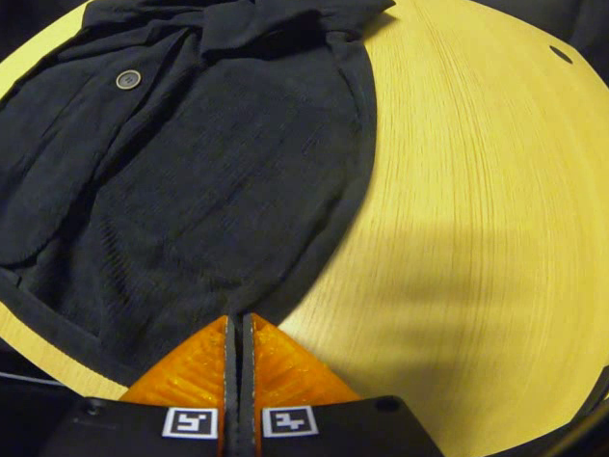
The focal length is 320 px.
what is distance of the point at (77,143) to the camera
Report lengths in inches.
7.0 in.
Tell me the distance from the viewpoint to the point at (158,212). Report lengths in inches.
6.7 in.
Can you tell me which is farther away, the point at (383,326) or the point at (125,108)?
The point at (125,108).
